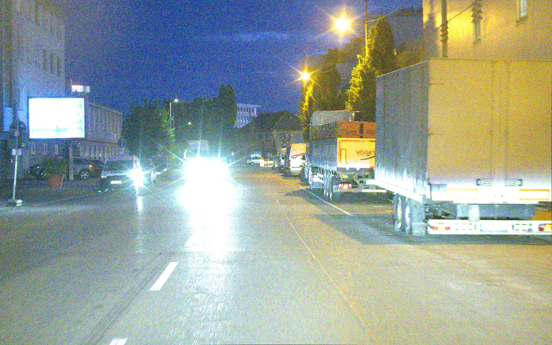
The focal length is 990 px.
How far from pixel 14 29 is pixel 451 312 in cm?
5502

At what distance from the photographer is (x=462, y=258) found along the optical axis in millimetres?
14937

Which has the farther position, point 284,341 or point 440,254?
point 440,254

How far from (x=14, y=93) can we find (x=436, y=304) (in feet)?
176

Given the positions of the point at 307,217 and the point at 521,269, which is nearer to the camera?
the point at 521,269

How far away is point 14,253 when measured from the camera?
16784 millimetres

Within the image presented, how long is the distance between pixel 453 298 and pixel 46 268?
6.06 m

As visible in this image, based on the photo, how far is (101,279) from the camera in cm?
1228

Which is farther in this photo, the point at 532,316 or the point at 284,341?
the point at 532,316

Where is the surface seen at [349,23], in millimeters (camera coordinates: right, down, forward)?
(4579, -8855, 60194)

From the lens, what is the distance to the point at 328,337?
826 cm

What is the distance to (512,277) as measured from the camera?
1251 centimetres

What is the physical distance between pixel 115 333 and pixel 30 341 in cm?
70

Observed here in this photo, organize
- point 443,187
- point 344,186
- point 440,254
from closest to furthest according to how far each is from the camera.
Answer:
point 440,254
point 443,187
point 344,186

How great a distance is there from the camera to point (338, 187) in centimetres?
3642

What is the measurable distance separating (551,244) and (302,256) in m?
5.14

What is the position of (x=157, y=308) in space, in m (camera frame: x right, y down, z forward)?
(-1.16, 1.38, 9.78)

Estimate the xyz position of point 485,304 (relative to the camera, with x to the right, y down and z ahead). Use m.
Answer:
(2.20, 1.40, 10.25)

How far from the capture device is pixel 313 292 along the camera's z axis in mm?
10998

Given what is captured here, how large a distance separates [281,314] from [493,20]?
106 feet

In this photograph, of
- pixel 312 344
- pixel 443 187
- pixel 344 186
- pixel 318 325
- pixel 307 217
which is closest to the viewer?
pixel 312 344

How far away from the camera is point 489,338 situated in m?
8.28

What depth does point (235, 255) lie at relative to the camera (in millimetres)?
15074
